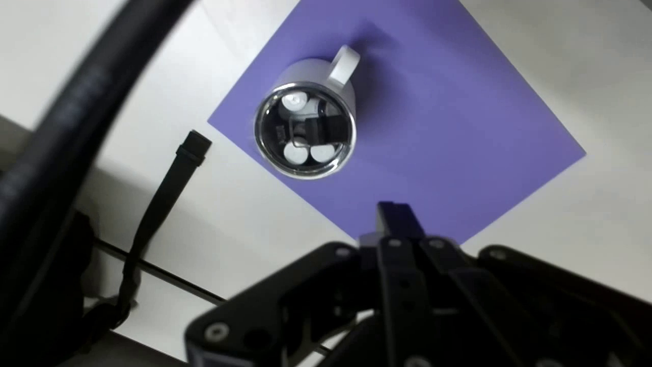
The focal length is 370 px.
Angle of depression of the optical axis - 61°
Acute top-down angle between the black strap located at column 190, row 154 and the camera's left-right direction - 56°
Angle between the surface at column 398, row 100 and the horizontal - 0°
